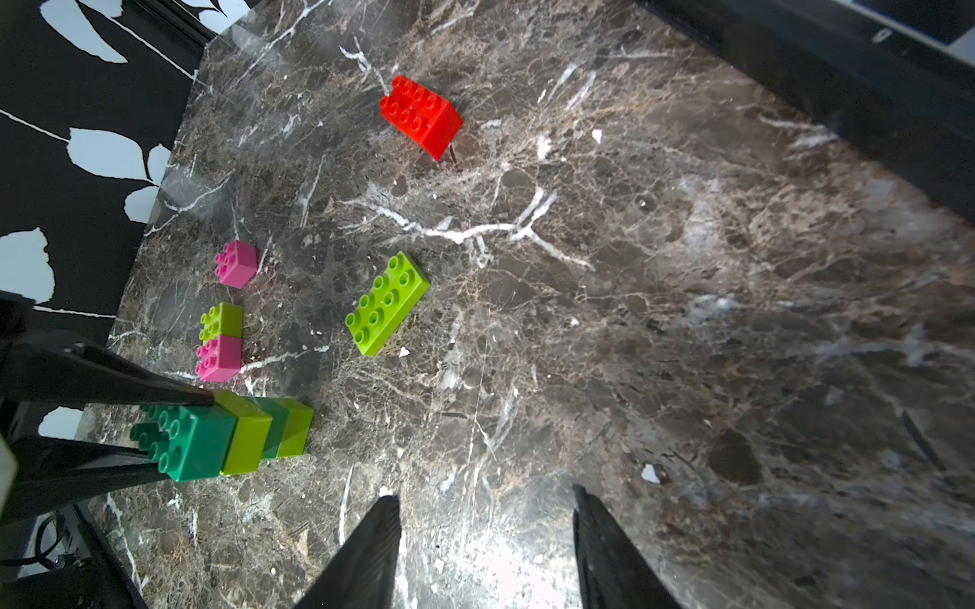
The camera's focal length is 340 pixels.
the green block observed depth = 19.2 centimeters
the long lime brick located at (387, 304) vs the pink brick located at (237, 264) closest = The long lime brick
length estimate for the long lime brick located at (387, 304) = 6.3 centimeters
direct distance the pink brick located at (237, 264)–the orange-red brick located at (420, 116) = 23.2 centimeters
